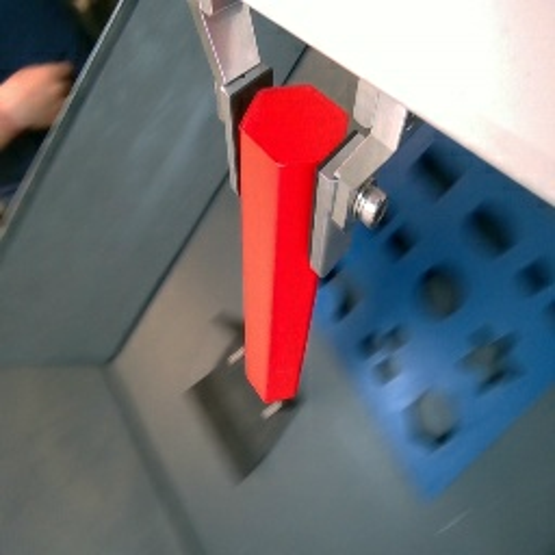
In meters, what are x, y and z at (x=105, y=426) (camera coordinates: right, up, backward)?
(-0.263, -0.177, -0.533)

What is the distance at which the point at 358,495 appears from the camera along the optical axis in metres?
0.40

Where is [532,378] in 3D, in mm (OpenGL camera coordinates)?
(239, -69, -307)

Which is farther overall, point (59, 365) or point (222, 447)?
point (59, 365)

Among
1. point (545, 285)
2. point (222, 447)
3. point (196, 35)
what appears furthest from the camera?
point (196, 35)

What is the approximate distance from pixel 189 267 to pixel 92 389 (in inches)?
8.95

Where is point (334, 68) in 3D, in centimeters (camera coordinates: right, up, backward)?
(9.3, 22.8, -48.9)

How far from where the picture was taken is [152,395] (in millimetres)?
541

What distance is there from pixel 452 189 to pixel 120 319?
0.51 metres

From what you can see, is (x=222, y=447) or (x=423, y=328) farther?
(x=222, y=447)

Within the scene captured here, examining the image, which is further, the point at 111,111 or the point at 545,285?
the point at 111,111

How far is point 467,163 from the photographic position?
35.4 centimetres

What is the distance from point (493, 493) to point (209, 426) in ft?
1.08

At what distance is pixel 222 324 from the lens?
0.43 metres

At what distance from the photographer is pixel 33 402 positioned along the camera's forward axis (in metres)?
0.53

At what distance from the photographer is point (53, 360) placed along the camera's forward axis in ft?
1.87

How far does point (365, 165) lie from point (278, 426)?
381mm

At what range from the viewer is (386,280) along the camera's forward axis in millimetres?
371

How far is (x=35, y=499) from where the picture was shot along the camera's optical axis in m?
0.47

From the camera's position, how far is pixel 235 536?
45.3cm

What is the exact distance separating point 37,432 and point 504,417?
611 millimetres

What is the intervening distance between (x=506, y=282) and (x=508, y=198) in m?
0.06

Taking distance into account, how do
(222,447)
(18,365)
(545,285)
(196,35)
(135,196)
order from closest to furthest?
(545,285) < (222,447) < (196,35) < (135,196) < (18,365)
